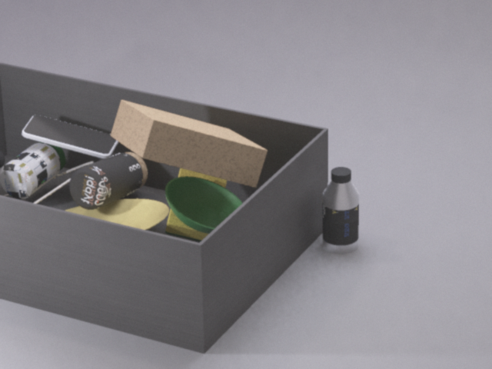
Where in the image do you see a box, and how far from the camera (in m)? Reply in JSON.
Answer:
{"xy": [188, 144], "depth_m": 2.434}

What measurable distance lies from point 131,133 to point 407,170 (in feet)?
1.83

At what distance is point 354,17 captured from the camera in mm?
3443

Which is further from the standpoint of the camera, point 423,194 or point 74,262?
point 423,194

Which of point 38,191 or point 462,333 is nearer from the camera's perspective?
point 462,333

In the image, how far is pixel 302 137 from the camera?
2.61 m

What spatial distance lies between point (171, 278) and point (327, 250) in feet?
1.17

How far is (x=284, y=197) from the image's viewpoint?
2.49 meters

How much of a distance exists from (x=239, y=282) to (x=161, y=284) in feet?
0.42

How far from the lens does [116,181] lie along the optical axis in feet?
8.71

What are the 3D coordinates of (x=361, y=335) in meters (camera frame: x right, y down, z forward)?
(0.161, 0.210, 2.381)

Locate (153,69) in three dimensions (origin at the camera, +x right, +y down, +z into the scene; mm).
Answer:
(-174, -216, 3224)

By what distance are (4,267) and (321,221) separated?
49.9cm

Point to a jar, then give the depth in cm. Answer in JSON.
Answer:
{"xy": [108, 180], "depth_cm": 263.6}

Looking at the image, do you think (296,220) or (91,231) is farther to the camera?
(296,220)

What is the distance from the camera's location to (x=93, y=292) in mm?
2394

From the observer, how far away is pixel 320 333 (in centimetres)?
238.8

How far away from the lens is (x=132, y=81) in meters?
3.18

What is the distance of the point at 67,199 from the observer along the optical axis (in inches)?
108.37
